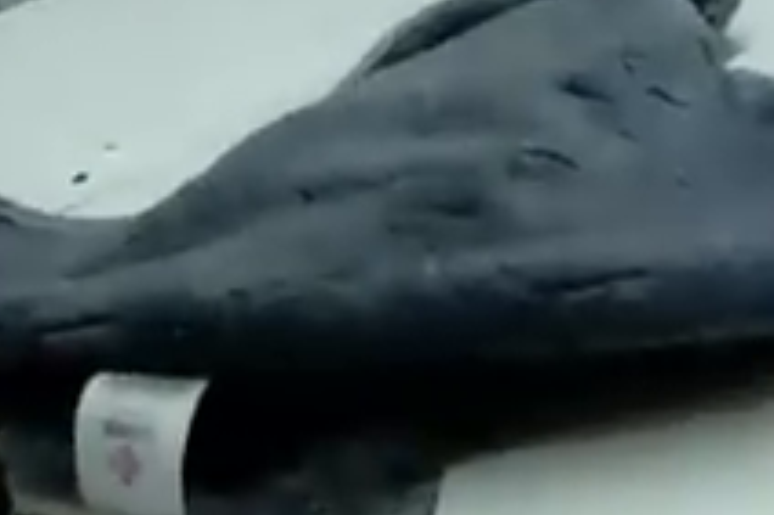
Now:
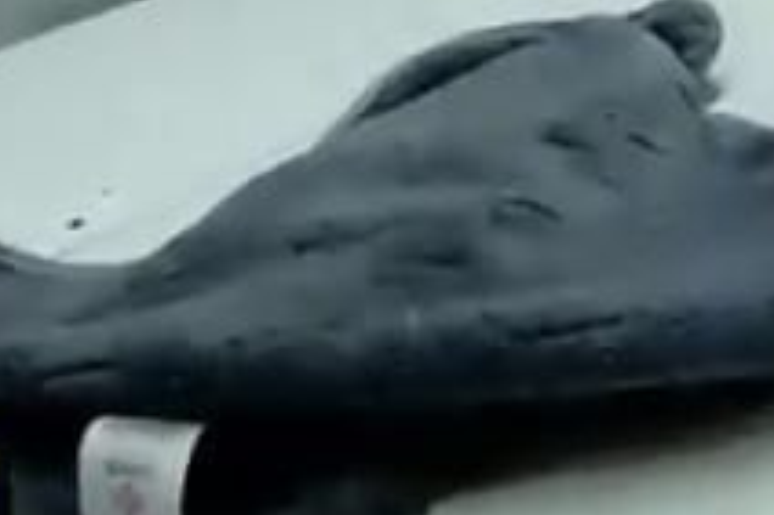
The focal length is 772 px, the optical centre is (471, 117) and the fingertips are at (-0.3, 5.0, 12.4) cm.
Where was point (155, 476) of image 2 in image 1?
[155, 437]
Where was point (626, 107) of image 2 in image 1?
[645, 60]
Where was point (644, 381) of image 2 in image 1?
[671, 339]
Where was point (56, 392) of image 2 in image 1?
[54, 347]
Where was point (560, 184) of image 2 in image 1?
[578, 134]
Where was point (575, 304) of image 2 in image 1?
[597, 256]
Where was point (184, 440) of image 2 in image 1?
[186, 397]
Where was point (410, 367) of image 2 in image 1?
[425, 319]
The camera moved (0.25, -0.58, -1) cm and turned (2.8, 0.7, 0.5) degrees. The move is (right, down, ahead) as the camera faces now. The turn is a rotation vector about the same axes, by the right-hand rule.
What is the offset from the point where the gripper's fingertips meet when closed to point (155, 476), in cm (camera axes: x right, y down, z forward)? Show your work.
In image 1: (155, 437)
Lens distortion: too large to triangulate
Depth by eye ≈ 16.4 cm
Right of the camera ≈ -7.8 cm
Down from the camera ≈ 8.9 cm
Offset = (right, down, depth) − fingertips = (-7.8, 8.9, 16.4) − (-0.3, 5.0, 12.4) = (-7.5, 3.9, 4.0) cm
Would closing now pinch that exact spot? no
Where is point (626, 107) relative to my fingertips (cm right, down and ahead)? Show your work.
In image 1: (645, 60)
Lens distortion: too large to triangulate
Depth by eye ≈ 33.0 cm
Right of the camera = (x − centre x) × depth ÷ focal length = (626 − 471) × 33.0 ÷ 772 = 6.6 cm
Down from the camera = (y − centre y) × depth ÷ focal length = (107 − 117) × 33.0 ÷ 772 = -0.4 cm
Offset = (right, down, depth) − fingertips = (6.6, -0.4, 33.0) − (-0.3, 5.0, 12.4) = (6.9, -5.4, 20.6) cm
Would closing now pinch that exact spot? no
